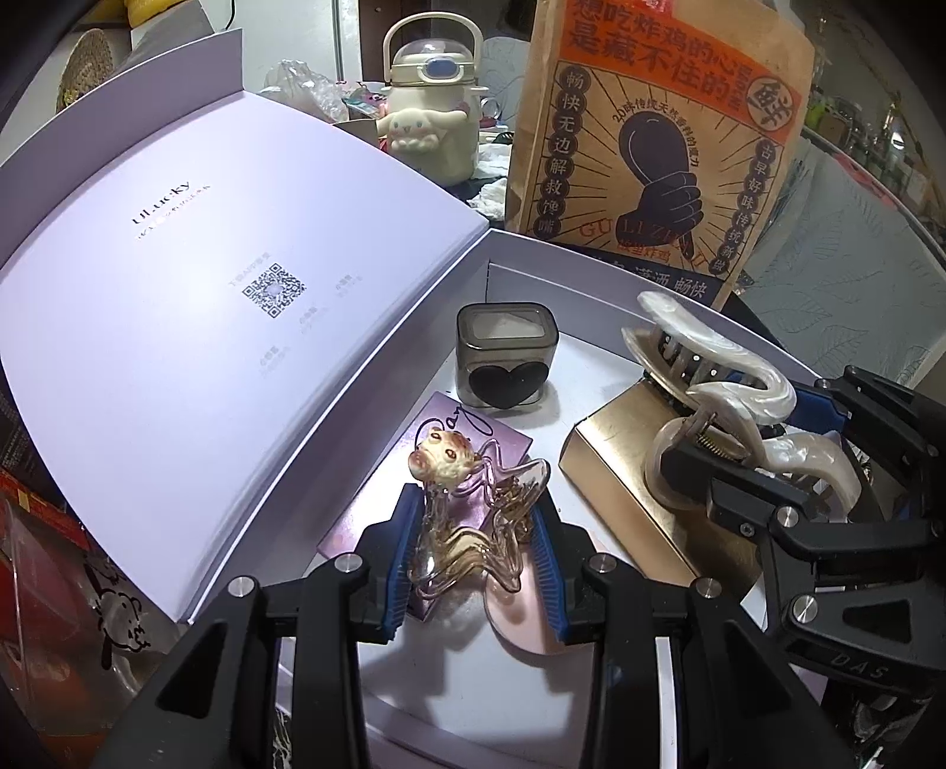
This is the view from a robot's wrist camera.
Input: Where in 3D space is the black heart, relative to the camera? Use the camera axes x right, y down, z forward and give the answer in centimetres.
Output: 1.6, -0.6, 16.1
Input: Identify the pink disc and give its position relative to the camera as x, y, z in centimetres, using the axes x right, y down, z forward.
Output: 1.7, 7.4, 10.8
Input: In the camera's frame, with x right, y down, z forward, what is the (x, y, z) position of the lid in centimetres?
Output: -9.2, -2.4, 10.1
